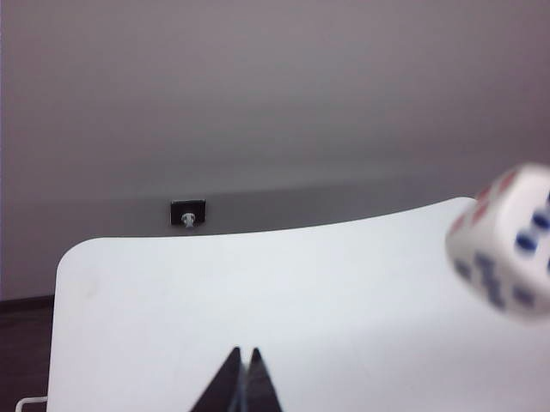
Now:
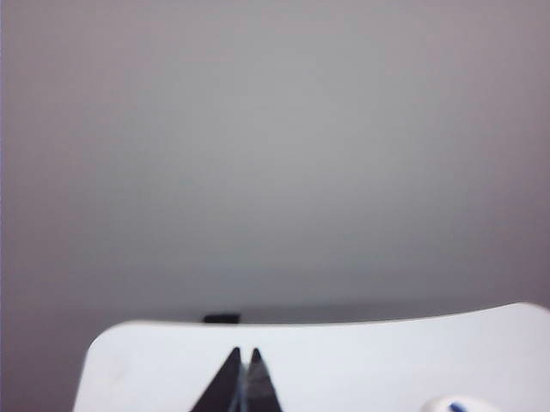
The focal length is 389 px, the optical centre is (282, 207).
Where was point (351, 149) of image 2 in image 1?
[315, 36]
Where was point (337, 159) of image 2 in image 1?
[300, 47]
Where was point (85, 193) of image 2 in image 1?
[24, 90]
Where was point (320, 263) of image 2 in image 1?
[282, 153]
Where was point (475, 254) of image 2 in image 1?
[432, 140]
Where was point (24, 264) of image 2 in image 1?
out of view
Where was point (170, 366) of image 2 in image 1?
[138, 278]
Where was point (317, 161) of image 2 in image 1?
[278, 50]
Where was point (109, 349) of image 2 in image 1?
[78, 265]
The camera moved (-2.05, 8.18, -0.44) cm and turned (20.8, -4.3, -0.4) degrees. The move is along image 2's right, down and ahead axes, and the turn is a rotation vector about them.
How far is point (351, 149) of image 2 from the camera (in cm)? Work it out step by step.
In image 1: (315, 36)
Lens distortion: small
Without the rotation = (315, 36) rotated by (-20.8, 4.3, 0.4) degrees = (342, 187)
Disparity in y = 187 − 149 = 38 px
Pixels from centre = 187 − 207 = -20 px
Depth = (focal length × move down − pixels from centre × move ahead) ÷ disparity = (389 × 8.18 − (-20) × (-0.44)) ÷ 38 = (3182.02 − 8.8) ÷ 38 = 3173.22 ÷ 38 = 83.5 cm
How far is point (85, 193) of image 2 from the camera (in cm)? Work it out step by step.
In image 1: (24, 90)
Lens distortion: small
Without the rotation = (24, 90) rotated by (-20.8, 4.3, 0.4) degrees = (74, 235)
Disparity in y = 235 − 193 = 42 px
Pixels from centre = 235 − 207 = 28 px
Depth = (focal length × move down − pixels from centre × move ahead) ÷ disparity = (389 × 8.18 − 28 × (-0.44)) ÷ 42 = (3182.02 − (-12.32)) ÷ 42 = 3194.34 ÷ 42 = 76.1 cm
